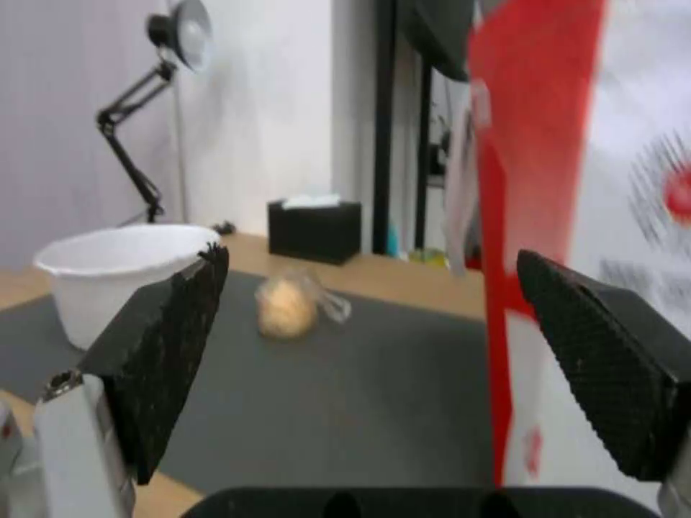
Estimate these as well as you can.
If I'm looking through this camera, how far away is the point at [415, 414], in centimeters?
37 centimeters
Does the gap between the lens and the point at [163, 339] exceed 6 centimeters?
yes
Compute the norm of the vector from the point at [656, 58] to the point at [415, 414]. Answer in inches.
12 inches
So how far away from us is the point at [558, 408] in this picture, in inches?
8 inches
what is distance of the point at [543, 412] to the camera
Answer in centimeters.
21 centimeters
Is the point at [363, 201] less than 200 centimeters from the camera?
yes
